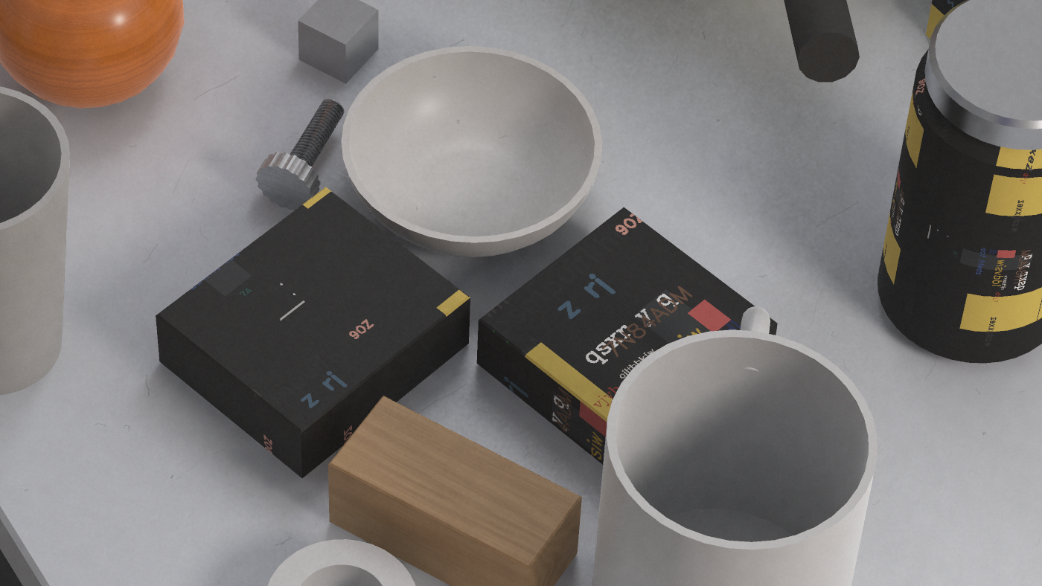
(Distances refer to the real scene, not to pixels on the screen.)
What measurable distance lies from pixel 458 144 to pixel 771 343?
0.744 ft

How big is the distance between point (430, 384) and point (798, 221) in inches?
6.46

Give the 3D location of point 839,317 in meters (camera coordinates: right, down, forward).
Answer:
(0.121, 0.009, 1.264)

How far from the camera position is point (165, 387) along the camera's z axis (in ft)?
4.043

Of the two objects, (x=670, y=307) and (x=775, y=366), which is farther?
(x=670, y=307)

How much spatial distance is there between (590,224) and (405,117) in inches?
3.35

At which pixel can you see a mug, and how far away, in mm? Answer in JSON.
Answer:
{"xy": [734, 465], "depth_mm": 1180}

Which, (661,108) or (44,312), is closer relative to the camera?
(44,312)

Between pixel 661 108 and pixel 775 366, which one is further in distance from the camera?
pixel 661 108

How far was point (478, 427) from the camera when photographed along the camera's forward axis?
4.021 feet

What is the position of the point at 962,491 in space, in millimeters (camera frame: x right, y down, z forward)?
(162, 73, 1215)

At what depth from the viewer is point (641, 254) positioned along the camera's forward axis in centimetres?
124.3

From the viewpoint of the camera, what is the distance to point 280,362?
1.204 meters

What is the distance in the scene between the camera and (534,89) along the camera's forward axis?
1302mm

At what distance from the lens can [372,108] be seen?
129.0cm

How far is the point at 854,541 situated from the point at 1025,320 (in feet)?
0.534

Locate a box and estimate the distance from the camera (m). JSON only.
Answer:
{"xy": [600, 323], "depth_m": 1.222}

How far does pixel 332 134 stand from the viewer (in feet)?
4.306

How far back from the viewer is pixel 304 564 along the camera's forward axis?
1162 mm
